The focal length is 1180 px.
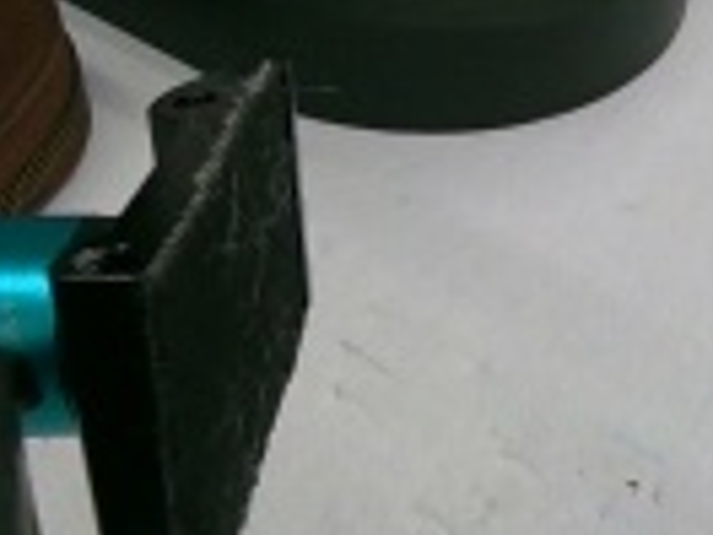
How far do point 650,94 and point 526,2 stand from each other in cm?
4.9

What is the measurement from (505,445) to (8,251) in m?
0.140

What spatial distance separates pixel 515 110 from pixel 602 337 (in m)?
0.067

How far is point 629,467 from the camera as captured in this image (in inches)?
8.31

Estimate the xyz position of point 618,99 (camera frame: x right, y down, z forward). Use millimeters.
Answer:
(66, -42, 285)

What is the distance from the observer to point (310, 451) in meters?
0.216

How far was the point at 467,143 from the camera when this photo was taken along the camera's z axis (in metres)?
0.273

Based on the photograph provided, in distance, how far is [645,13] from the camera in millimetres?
275

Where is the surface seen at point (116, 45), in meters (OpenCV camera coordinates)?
(-0.058, -0.055, 0.300)

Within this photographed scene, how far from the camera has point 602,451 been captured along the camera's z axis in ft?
0.701

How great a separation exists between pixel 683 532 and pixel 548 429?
0.031 metres

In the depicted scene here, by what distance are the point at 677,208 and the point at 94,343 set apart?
7.87 inches

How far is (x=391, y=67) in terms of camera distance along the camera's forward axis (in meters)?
0.263

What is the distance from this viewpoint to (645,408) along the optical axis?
220mm

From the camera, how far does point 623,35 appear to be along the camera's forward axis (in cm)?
27.3

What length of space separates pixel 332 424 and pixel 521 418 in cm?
3.5

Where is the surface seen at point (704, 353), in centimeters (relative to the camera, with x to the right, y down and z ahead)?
(7.0, 1.7, 22.8)

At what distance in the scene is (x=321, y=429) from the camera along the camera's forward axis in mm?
219
